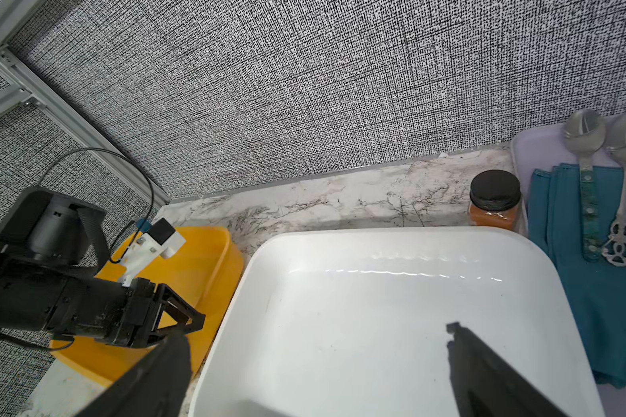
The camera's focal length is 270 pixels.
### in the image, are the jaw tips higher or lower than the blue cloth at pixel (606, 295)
In the image, the jaw tips appear lower than the blue cloth at pixel (606, 295).

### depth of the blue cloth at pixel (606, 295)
Close to 25.2 centimeters.

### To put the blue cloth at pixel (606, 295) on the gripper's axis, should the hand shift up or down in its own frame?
Go down.

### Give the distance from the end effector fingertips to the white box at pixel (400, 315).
27.5 centimeters in a straight line.

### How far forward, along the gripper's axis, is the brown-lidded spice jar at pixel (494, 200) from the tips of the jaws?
Looks like 17.1 centimeters.

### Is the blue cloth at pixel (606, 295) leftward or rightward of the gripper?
Hmm, right.

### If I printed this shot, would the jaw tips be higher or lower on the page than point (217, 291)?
The jaw tips are lower in the shot.

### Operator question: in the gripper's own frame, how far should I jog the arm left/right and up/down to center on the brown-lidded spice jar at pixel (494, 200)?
Move 17.2 centimeters right and 3.2 centimeters down.

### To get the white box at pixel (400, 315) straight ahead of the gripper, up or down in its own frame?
Shift down.

